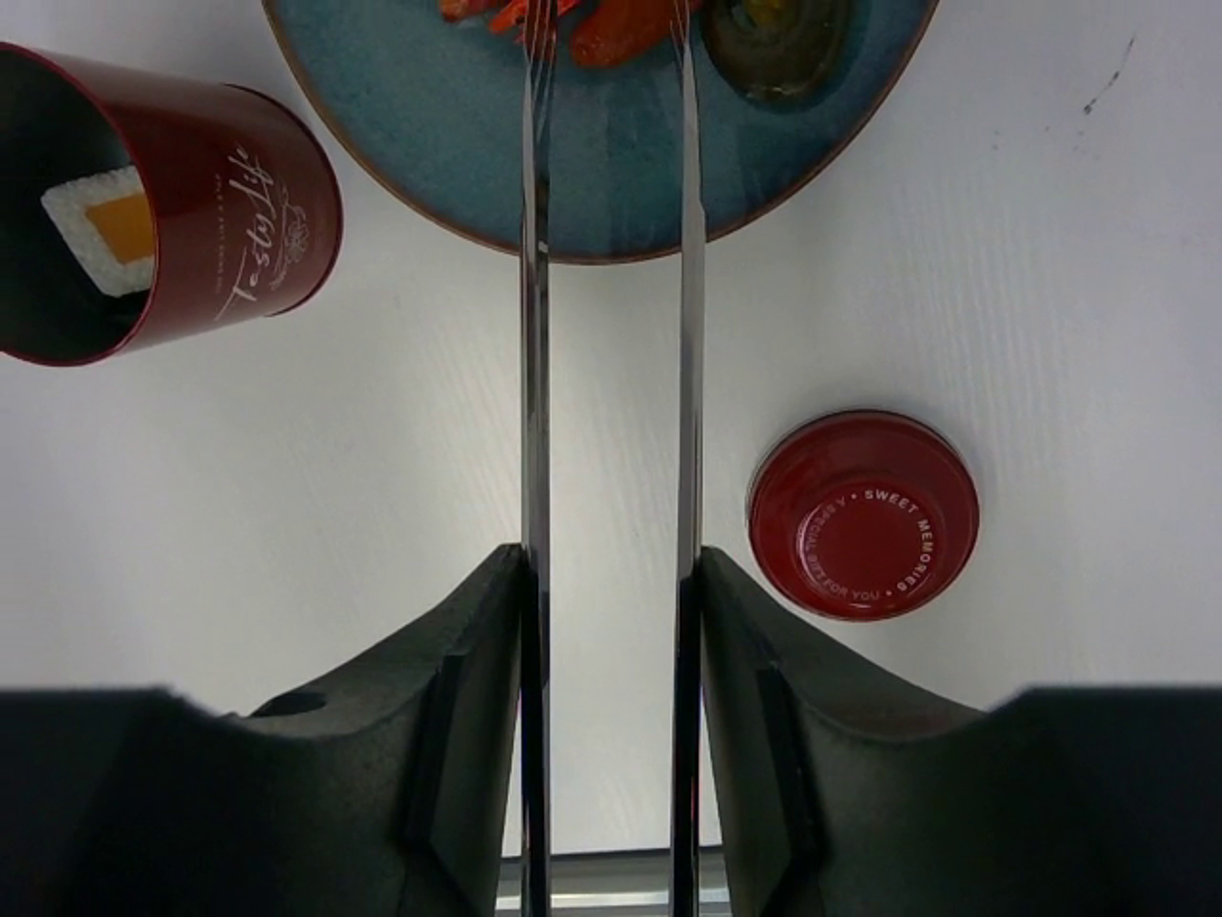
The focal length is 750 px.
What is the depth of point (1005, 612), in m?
0.299
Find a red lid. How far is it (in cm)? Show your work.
Location: (863, 516)
Endpoints: (749, 515), (978, 515)
Apparent size = 978 - 749 = 229 px
Physical size ≈ 8.3 cm
Distance = focal length · physical size / apparent size = 750 · 8.3 / 229 = 27.2 cm
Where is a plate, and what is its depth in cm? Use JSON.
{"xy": [413, 90], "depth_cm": 24.9}
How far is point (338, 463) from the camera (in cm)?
32.3
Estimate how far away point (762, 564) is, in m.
0.294
